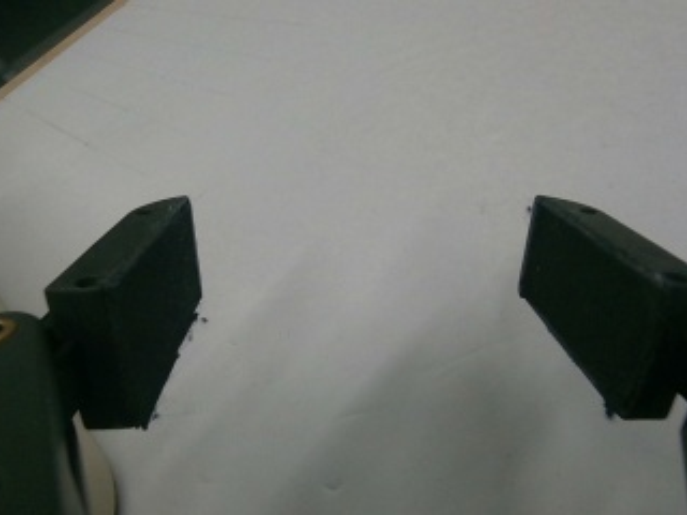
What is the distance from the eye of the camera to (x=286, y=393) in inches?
5.14

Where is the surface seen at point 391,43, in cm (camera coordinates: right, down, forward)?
(2.2, -9.9, 21.6)

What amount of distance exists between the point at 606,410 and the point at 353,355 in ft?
0.20

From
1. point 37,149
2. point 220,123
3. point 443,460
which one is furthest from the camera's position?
point 37,149

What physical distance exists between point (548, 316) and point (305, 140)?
0.415 ft

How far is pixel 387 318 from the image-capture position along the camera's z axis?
13.4 cm

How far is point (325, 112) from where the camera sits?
0.20m

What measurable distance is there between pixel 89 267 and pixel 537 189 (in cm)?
12.4

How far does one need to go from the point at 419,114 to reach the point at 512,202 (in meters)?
0.06

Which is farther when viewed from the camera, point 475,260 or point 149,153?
point 149,153

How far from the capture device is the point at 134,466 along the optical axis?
132 millimetres

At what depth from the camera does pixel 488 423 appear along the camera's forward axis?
11.0 centimetres

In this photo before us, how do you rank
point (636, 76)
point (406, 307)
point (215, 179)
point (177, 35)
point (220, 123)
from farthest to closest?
point (177, 35)
point (220, 123)
point (215, 179)
point (636, 76)
point (406, 307)

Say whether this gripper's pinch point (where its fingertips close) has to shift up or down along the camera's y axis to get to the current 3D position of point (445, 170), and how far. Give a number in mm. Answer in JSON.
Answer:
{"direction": "up", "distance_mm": 25}

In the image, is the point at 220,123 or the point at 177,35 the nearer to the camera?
the point at 220,123

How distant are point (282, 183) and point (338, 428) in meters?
0.10

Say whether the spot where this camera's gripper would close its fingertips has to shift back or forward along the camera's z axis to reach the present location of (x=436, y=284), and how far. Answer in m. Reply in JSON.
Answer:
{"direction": "forward", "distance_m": 0.028}

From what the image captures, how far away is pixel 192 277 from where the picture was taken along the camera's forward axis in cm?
10.7

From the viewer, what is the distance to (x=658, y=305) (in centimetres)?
7.2

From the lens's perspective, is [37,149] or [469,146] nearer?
[469,146]

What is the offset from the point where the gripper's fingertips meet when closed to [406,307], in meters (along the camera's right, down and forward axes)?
(0.015, 0.019, 0.027)

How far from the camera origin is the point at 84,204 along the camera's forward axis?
221mm

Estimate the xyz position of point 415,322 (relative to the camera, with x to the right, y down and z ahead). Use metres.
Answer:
(0.020, 0.018, 0.131)

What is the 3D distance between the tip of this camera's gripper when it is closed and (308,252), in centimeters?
5.3

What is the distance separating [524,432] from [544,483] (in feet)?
0.04

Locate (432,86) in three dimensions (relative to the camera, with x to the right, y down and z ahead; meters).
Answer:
(0.036, -0.069, 0.189)

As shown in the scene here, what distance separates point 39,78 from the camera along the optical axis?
344 millimetres
